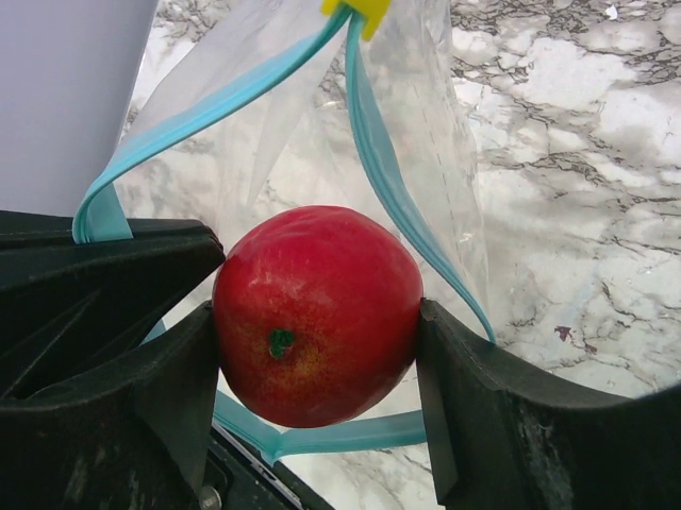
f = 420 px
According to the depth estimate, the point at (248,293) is 4.6 inches from the camera.
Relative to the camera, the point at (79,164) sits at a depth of 21.0 inches.
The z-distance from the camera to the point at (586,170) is 10.0 inches.
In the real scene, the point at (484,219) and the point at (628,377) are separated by 5.0 inches, point to point.
